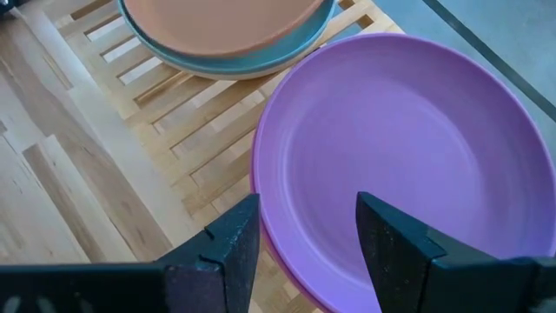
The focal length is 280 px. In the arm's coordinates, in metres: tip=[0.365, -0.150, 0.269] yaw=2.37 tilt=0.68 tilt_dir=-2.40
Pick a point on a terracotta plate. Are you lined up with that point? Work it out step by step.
Terracotta plate: pixel (203, 27)
Spot straight below the gripper: (295, 220)
Error right in the image ≈ -0.075 m
Error up in the image ≈ 0.162 m
Image right, in the arm's axes = (cos(yaw), sin(yaw)) = (cos(2.37), sin(2.37)) = (-0.717, 0.697)
Image up, in the arm's axes = (-sin(yaw), cos(yaw)) = (-0.697, -0.717)
Move = error right × image right + error up × image up = -0.075 × (-0.717, 0.697) + 0.162 × (-0.697, -0.717) = (-0.059, -0.168) m
New position = tip + move = (0.365, -0.150) + (-0.059, -0.168) = (0.306, -0.318) m
Length of the move = √((-0.059)² + (-0.168)²) = 0.178 m
Lined up (within 0.02 m)? 0.178 ≥ 0.02, so no
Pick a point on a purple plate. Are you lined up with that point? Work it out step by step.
Purple plate: pixel (393, 123)
Spot straight below the gripper: (295, 220)
Error right in the image ≈ 0.074 m
Error up in the image ≈ 0.072 m
Image right, in the arm's axes = (cos(yaw), sin(yaw)) = (cos(2.37), sin(2.37)) = (-0.717, 0.697)
Image up, in the arm's axes = (-sin(yaw), cos(yaw)) = (-0.697, -0.717)
Move = error right × image right + error up × image up = 0.074 × (-0.717, 0.697) + 0.072 × (-0.697, -0.717) = (-0.103, 0.000) m
New position = tip + move = (0.365, -0.150) + (-0.103, 0.000) = (0.262, -0.150) m
Length of the move = √((-0.103)² + 0.000²) = 0.103 m
Lined up (within 0.02 m)? 0.103 ≥ 0.02, so no
